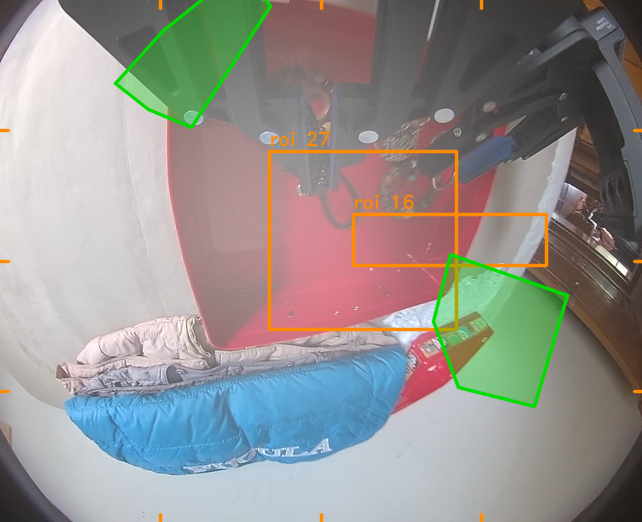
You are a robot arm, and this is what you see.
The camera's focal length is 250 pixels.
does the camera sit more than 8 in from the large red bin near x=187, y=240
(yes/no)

no

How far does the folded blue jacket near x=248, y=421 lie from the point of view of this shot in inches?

8.3 in

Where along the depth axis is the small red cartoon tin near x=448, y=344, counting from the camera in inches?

15.0 in

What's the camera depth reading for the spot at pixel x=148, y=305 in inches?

7.7 in

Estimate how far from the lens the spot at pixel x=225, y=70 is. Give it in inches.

1.8 in

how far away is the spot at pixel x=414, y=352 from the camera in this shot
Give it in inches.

14.8 in

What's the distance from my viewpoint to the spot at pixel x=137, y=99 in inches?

4.3 in

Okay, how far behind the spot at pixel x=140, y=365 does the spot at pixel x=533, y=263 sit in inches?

34.3 in

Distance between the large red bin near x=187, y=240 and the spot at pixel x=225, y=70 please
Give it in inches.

4.2 in

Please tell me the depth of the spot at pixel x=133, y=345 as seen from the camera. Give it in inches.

7.4 in

